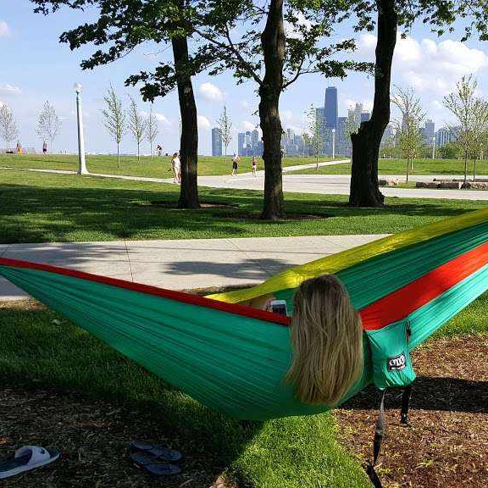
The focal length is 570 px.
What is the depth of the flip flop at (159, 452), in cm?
281.6
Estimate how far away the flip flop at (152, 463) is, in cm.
270.7
